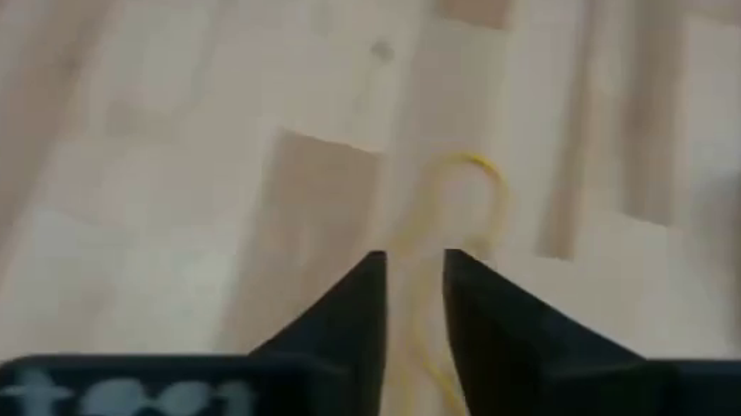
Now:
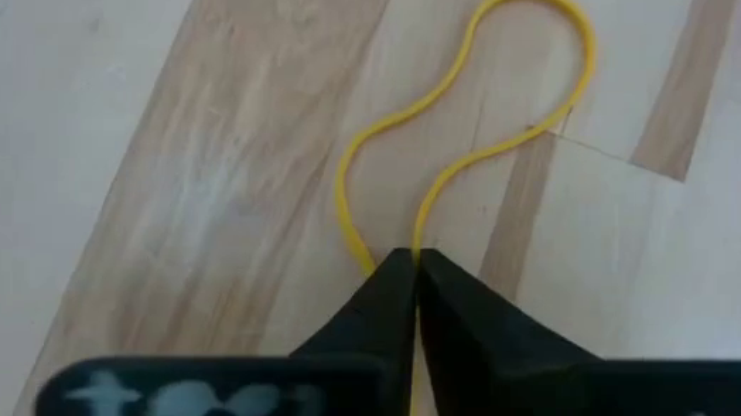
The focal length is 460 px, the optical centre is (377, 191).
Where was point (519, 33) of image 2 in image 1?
[458, 183]
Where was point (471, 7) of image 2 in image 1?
[428, 171]
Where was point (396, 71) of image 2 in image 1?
[389, 215]
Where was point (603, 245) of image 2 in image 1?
hidden
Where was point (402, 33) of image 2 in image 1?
[390, 192]
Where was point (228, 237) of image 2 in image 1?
hidden
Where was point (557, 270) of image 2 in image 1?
hidden
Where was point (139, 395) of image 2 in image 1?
on the gripper
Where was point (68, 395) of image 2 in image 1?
on the gripper
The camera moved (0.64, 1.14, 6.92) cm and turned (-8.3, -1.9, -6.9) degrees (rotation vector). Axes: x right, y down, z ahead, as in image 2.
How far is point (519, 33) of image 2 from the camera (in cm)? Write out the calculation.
Same point in image 1: (458, 183)
Lens distortion: small
Corrected for the turn = (458, 183) rotated by (8.3, 1.9, 6.9) degrees = (479, 127)
Disparity in y = 127 - 33 = 94 px
Pixels from centre = 127 - 191 = -64 px
Depth = (focal length * move down - pixels from centre * move ahead) / disparity = (460 * 1.14 - (-64) * 6.92) / 94 = (524.4 - (-442.88)) / 94 = 967.28 / 94 = 10.3 cm
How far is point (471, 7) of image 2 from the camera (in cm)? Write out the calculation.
Same point in image 1: (428, 171)
Lens distortion: small
Corrected for the turn = (428, 171) rotated by (8.3, 1.9, 6.9) degrees = (451, 111)
Disparity in y = 111 - 7 = 104 px
Pixels from centre = 111 - 191 = -80 px
Depth = (focal length * move down - pixels from centre * move ahead) / disparity = (460 * 1.14 - (-80) * 6.92) / 104 = (524.4 - (-553.6)) / 104 = 1078 / 104 = 10.4 cm
